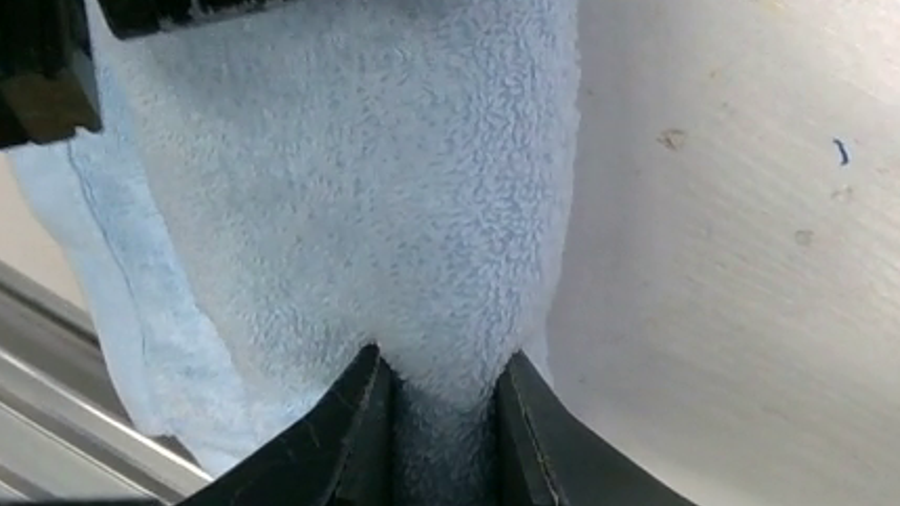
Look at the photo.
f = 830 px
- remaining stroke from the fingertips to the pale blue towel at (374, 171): 1 cm.
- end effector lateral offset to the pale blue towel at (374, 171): 1 cm to the left.
